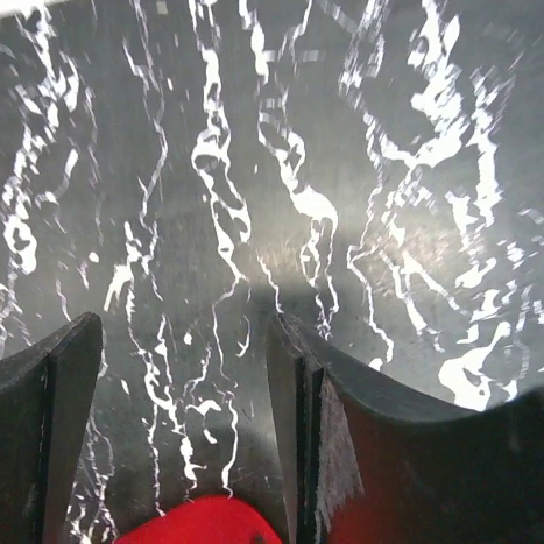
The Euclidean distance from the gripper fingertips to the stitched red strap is 7.9in.
